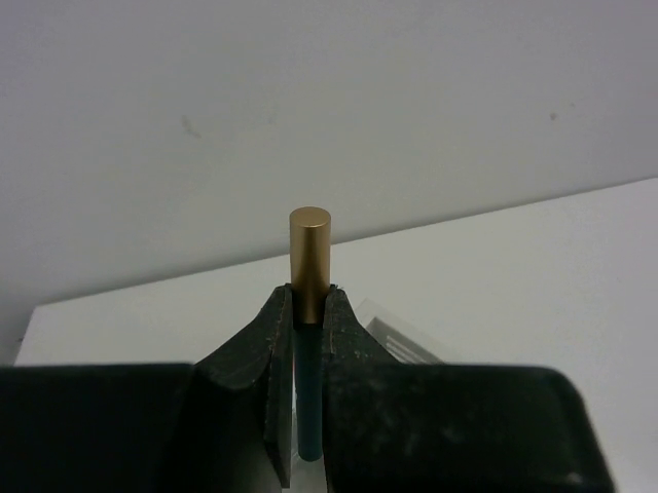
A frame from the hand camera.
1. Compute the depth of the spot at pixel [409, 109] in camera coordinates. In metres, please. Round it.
0.42 m.
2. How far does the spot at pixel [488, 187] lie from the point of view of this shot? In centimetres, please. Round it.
53 cm.
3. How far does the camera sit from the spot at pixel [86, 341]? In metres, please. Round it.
0.48 m.
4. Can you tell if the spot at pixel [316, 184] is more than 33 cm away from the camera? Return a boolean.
True
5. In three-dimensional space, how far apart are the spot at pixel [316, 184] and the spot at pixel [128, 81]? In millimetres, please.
213 mm.
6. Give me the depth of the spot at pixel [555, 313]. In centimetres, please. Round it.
44 cm.
